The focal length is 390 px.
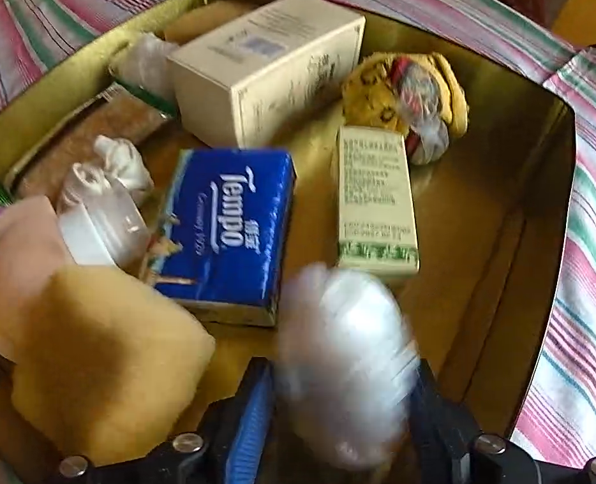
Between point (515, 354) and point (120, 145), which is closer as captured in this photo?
point (515, 354)

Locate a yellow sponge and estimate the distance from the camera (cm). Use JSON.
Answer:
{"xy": [103, 361], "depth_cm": 10.1}

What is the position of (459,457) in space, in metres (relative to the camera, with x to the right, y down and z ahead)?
(0.033, 0.045, 0.069)

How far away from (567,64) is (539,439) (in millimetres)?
348

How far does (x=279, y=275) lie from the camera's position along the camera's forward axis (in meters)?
0.15

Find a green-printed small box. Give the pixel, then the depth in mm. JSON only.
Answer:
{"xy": [378, 201], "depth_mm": 150}

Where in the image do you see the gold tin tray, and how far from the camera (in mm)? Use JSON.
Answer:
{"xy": [556, 201], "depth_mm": 147}

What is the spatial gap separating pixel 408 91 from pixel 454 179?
0.07 meters

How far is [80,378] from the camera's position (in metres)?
0.10

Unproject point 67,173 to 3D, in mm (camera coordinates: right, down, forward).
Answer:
(-114, -35, 169)

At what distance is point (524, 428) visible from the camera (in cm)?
13.9

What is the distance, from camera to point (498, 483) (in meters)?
0.06

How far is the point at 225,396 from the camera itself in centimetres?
14.6

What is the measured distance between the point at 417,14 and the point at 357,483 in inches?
14.80

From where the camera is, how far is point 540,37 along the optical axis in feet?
1.04

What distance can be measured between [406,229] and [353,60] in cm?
12.4

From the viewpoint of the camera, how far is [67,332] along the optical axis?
10.8 centimetres

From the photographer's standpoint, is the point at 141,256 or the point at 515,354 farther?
the point at 141,256

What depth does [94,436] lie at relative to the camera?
3.73 inches

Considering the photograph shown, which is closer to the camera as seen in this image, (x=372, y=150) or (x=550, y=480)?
(x=550, y=480)
